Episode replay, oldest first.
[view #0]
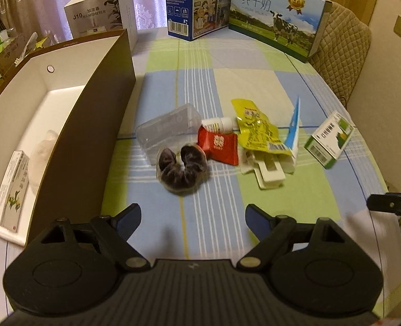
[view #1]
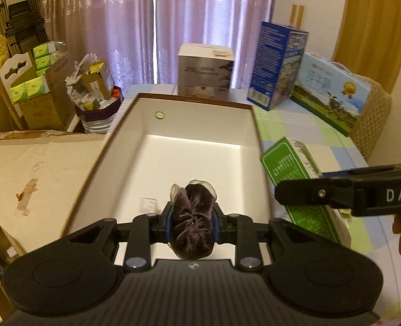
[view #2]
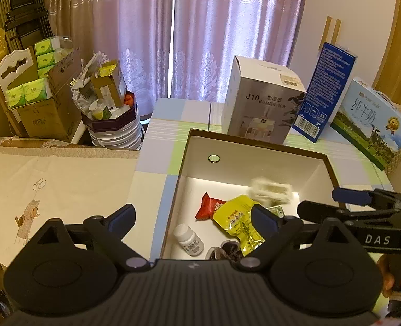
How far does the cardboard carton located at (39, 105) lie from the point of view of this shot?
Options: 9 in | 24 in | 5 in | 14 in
24 in
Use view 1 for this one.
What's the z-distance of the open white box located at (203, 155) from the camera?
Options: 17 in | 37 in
17 in
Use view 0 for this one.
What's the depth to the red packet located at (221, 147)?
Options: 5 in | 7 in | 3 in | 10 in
10 in
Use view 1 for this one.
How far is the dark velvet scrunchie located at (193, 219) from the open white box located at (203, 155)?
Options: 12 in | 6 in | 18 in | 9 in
12 in
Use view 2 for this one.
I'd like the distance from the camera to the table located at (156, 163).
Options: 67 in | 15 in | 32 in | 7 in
15 in
